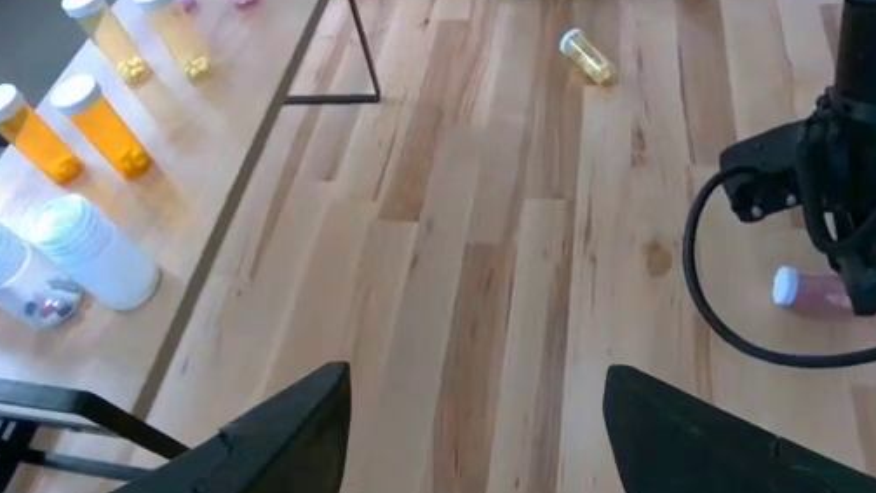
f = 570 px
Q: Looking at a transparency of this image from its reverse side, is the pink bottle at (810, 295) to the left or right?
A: Left.
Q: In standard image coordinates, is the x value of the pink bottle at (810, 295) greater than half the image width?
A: Yes.
